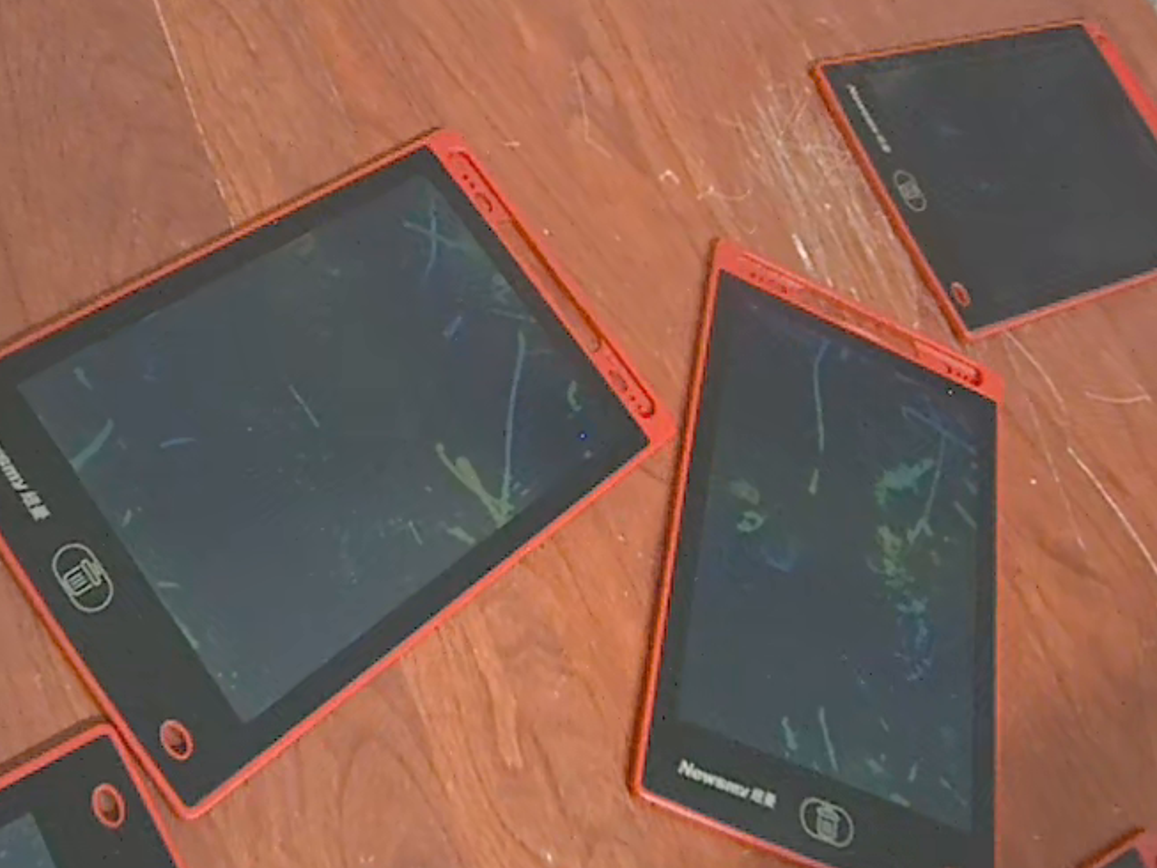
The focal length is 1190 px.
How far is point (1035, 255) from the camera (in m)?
0.568
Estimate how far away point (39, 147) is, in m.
0.407
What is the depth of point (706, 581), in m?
0.427
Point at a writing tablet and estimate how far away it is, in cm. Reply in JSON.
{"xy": [824, 606], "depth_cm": 44.1}
